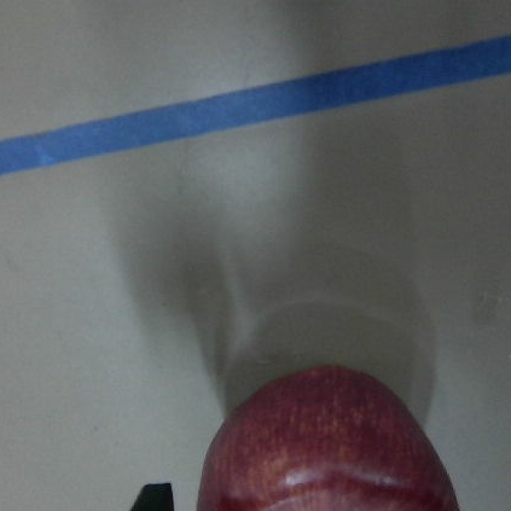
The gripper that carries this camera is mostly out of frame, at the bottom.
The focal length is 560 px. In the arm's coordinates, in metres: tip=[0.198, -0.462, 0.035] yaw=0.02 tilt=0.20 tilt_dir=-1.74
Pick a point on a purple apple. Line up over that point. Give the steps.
Purple apple: pixel (325, 483)
Spot straight below the gripper: (341, 493)
Gap right in the picture: about -0.004 m
Gap up in the picture: about 0.012 m
Picture right, in the arm's axes = (cos(yaw), sin(yaw)) = (cos(0.02), sin(0.02)) = (1.000, 0.020)
Picture up, in the arm's axes = (-sin(yaw), cos(yaw)) = (-0.020, 1.000)
Move = gap right * picture right + gap up * picture up = -0.004 * (1.000, 0.020) + 0.012 * (-0.020, 1.000) = (-0.004, 0.012) m
New position = tip + move = (0.198, -0.462) + (-0.004, 0.012) = (0.194, -0.450) m
Distance to move = sqrt((-0.004)^2 + 0.012^2) = 0.013 m
Lined up to begin with (within 0.02 m)? 0.013 < 0.02, so yes
